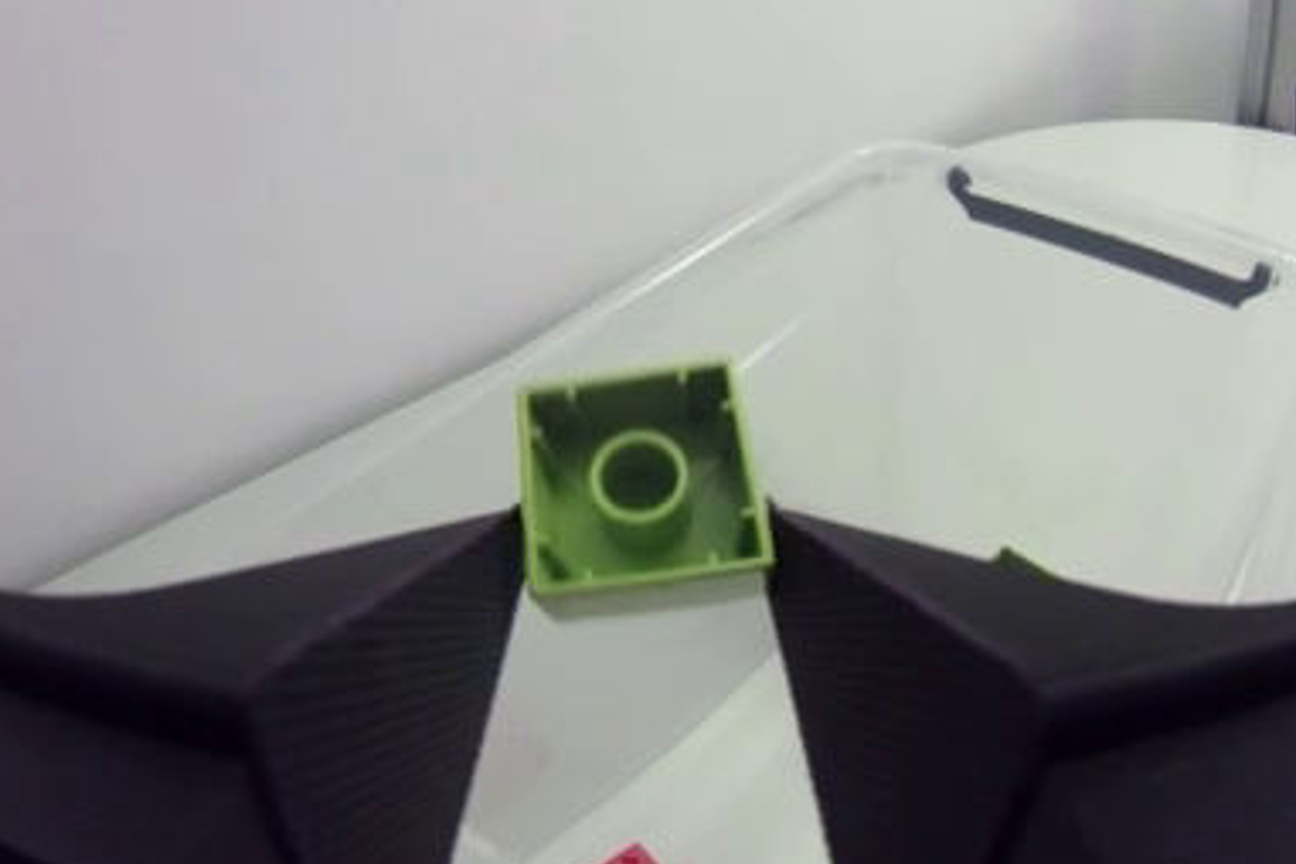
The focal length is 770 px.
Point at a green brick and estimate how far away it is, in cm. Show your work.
Pixel: (641, 484)
Opposite edges: (623, 376), (652, 582)
Apparent span = sqrt((652 - 623)^2 + (582 - 376)^2) = 208 px
Physical span ≈ 3.0 cm
Distance from the camera = focal length * physical span / apparent span = 770 * 3.0 / 208 = 11.1 cm
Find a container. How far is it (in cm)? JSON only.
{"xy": [1049, 365], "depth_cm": 25.2}
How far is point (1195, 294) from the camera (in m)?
0.200
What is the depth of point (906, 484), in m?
0.340
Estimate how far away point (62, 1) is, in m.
0.279
